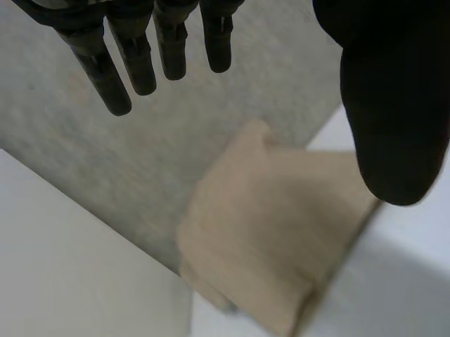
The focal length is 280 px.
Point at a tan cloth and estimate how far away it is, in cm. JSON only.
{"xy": [272, 221], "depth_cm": 28.1}
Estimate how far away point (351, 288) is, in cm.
22.0
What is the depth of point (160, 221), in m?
0.557
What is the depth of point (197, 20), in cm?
50.0
